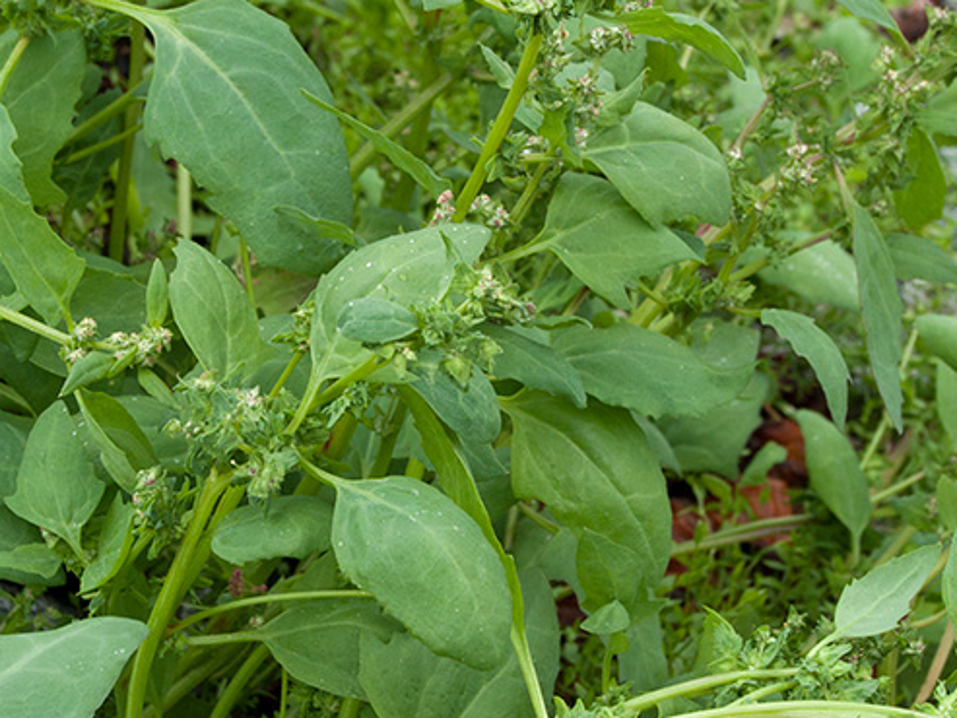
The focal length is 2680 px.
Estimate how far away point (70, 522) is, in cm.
54.8
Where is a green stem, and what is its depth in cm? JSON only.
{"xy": [142, 668], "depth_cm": 54.2}
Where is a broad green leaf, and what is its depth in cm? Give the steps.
Position in the image: (249, 125)
Endpoints: (185, 6), (323, 266)
Size in pixels = sqrt((323 - 185)**2 + (266 - 6)**2) = 294 px
Real size ~ 6.4 cm
Depth = focal length * real size / size in pixels = 2680 * 6.4 / 294 = 58.3 cm
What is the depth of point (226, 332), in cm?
54.8
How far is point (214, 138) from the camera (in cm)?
58.4
